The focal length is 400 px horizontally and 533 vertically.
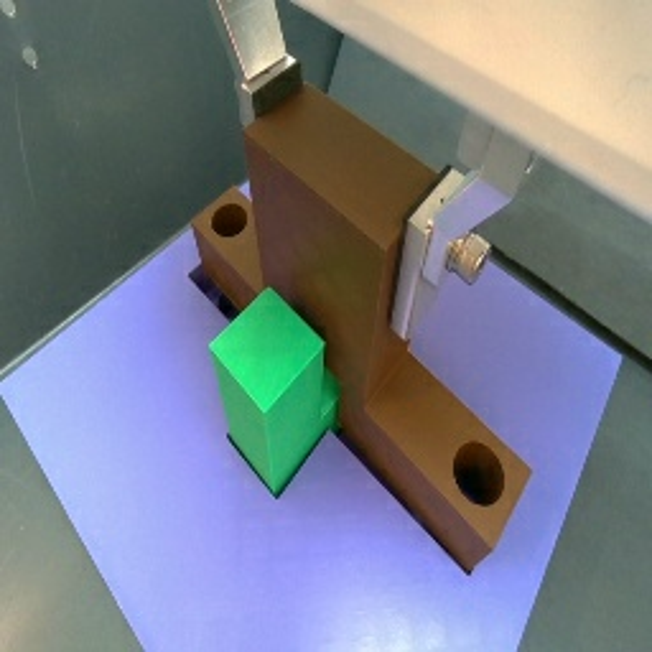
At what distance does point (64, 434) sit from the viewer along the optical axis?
181 millimetres

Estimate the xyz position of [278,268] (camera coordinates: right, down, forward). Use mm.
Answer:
(-16, -17, 160)

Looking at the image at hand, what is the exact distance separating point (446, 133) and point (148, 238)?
25.2 cm

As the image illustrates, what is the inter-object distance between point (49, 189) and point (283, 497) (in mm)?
212

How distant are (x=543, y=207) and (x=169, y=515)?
0.300 m

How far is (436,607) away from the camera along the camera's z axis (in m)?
0.154

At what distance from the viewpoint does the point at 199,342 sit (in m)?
0.208

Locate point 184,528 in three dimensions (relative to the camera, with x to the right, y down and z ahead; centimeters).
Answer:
(-5.6, 6.3, 16.4)

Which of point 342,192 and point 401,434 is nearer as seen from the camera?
point 342,192

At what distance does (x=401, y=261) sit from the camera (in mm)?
118

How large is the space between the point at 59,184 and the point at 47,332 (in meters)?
0.076

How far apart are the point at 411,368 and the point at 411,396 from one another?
0.010 meters

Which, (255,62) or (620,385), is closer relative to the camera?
(255,62)

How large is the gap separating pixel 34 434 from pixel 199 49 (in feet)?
0.742

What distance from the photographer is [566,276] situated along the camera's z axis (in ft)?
0.970

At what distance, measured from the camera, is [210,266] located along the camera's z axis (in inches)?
8.70

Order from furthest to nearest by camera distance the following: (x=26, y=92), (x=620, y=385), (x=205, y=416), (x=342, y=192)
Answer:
(x=620, y=385) → (x=26, y=92) → (x=205, y=416) → (x=342, y=192)

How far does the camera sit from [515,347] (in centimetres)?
21.4

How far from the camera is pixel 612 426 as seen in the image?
0.841 feet

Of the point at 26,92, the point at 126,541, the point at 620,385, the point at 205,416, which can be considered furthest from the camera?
the point at 620,385

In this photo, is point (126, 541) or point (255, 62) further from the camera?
point (126, 541)

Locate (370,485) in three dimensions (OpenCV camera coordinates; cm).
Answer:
(2.3, 5.3, 17.5)

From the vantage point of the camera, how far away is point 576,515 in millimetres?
228
